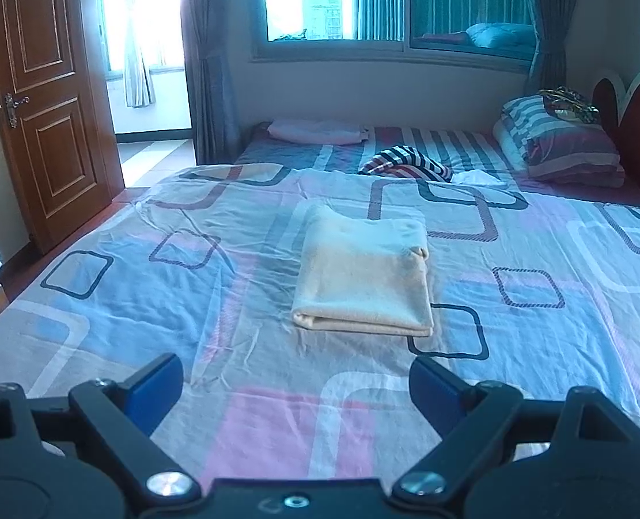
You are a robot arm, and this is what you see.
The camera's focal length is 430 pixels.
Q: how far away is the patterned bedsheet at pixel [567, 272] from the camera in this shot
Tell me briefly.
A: Maybe 0.66 meters.
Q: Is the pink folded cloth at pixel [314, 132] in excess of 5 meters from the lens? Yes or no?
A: No
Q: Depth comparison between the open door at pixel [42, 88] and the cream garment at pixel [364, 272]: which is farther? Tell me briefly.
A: The open door is further.
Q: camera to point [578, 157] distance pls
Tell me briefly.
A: Looks like 1.60 meters.
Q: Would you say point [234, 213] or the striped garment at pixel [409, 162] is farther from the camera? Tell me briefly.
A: The more distant is the striped garment at pixel [409, 162].
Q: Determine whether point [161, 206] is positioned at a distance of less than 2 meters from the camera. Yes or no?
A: Yes
